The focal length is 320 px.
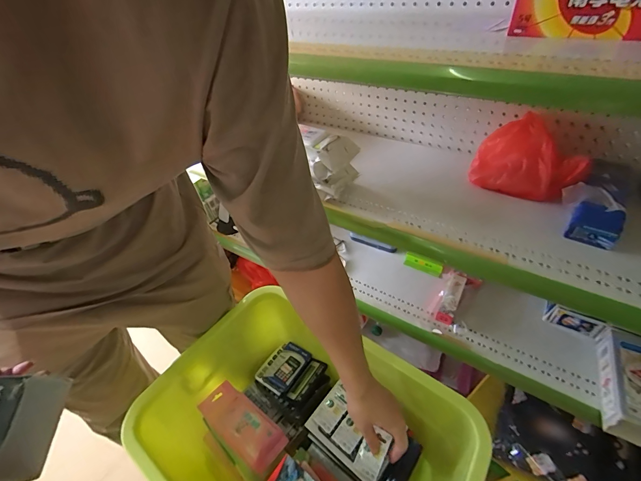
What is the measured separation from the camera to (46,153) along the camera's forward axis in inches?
8.46

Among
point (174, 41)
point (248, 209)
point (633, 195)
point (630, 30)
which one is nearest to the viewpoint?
point (174, 41)

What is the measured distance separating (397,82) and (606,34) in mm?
283

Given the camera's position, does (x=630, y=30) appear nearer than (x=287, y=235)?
No

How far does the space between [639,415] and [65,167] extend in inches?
34.27

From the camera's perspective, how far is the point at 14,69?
0.567 ft

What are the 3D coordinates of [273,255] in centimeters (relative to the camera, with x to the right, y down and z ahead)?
(-4.9, 1.6, 33.2)

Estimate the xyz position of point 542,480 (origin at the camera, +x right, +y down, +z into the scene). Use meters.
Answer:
(0.518, 0.559, 0.737)

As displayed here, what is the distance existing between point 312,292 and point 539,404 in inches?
32.55

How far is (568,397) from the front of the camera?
0.621 m

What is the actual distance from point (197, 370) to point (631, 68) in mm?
768

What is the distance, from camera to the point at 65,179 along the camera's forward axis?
0.782ft

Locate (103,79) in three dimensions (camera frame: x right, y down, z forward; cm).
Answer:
(-13.2, -9.8, 19.2)

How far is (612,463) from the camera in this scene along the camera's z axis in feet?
2.356

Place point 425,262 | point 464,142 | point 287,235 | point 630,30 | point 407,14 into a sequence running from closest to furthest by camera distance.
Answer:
1. point 287,235
2. point 630,30
3. point 407,14
4. point 464,142
5. point 425,262

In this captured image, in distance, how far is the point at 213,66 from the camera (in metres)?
0.200

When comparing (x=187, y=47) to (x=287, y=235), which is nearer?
(x=187, y=47)

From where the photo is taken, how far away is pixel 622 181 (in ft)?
1.983

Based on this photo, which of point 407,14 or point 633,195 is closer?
point 633,195

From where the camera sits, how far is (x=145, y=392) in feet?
1.781

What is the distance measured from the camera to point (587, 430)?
2.485 feet

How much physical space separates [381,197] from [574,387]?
545 mm

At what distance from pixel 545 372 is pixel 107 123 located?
0.845m
